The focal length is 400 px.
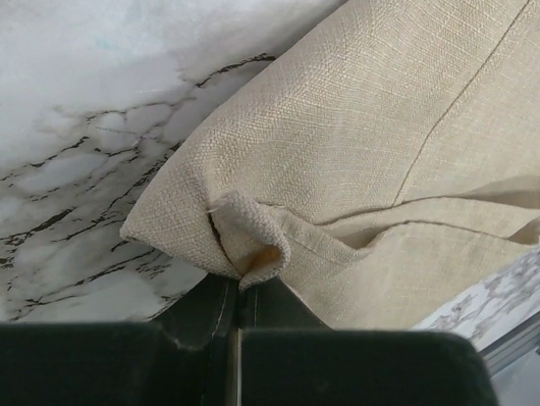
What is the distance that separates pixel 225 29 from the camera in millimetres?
122

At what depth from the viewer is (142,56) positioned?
11.2 cm

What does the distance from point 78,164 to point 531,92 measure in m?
0.23

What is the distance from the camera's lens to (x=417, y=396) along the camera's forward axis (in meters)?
0.03

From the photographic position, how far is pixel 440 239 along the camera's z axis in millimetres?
241

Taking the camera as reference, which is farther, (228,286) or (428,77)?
(428,77)

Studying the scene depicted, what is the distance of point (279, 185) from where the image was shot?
15.2cm

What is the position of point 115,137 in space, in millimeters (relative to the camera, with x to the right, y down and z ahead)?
(-46, -20, 119)

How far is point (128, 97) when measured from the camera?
0.380 feet

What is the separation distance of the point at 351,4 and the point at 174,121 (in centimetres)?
7.2

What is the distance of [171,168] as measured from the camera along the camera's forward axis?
11.2 centimetres

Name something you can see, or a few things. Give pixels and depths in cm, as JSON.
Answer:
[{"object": "coarse-woven beige napkin", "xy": [396, 138], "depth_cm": 17.9}]

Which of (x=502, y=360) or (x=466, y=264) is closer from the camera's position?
(x=466, y=264)

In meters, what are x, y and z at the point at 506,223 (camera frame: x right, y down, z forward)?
(0.158, 0.014, 0.266)

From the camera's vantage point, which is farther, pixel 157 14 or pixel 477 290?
pixel 477 290

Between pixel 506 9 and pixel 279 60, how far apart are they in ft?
0.38

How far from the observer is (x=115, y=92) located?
4.45 inches
